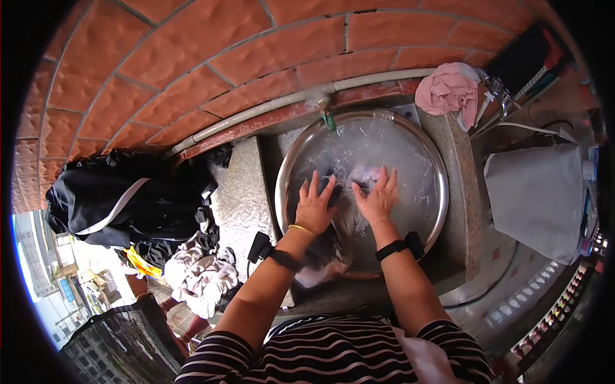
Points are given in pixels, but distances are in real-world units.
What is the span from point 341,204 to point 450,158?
337 mm

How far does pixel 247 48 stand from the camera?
0.683ft

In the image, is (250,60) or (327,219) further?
(327,219)

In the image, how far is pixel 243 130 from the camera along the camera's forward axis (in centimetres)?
43.0

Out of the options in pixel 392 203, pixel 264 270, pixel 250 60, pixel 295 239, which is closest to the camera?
pixel 250 60

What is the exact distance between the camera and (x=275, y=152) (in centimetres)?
63.3

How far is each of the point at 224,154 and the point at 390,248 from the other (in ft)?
1.661

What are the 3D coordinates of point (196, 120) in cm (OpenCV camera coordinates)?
(-25.9, -15.4, 36.2)

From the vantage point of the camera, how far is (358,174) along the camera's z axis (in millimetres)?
533

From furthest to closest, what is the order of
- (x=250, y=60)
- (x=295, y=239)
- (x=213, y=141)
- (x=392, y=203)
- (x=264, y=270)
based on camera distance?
(x=392, y=203) > (x=213, y=141) > (x=295, y=239) > (x=264, y=270) > (x=250, y=60)

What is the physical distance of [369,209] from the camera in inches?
18.65

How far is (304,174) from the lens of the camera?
21.20 inches

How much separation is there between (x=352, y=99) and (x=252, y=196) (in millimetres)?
355

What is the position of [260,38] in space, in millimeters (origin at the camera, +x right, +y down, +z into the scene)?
(-69, -200, 197)

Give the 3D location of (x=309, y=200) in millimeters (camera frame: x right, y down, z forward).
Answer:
(-9, 27, 478)

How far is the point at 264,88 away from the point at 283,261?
34.3cm

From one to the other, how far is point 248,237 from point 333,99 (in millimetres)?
416

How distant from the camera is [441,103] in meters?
0.326

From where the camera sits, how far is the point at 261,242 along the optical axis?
1.287 feet

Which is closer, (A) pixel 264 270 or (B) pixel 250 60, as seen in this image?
(B) pixel 250 60

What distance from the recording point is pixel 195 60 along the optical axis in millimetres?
190

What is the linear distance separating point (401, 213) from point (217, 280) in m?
0.572

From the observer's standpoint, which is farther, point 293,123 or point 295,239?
point 293,123
